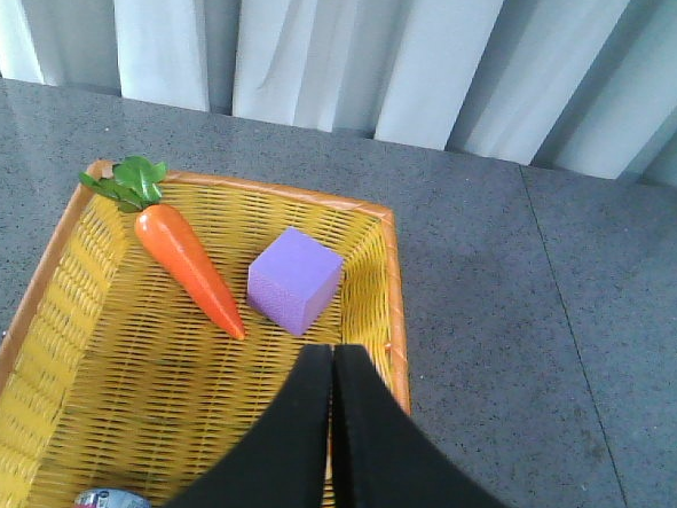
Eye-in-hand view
Input: I'm trying to figure out if point (x=150, y=393) or point (x=156, y=141) is closer to the camera. Which?
Output: point (x=150, y=393)
Input: Say the depth of point (x=32, y=44). Answer in centimeters. Digits only.
Output: 61.4
Input: Pick the farther one: point (x=448, y=87) or point (x=455, y=320).
Output: point (x=448, y=87)
Input: Work out how far point (x=286, y=170) is from the camera's viewpoint. Answer in centimeters. Digits only.
Output: 65.6
Input: Not the pixel distance, the real one: how far is point (x=150, y=393) from point (x=448, y=87)? Answer in centimeters. Digits only.
Output: 46.3
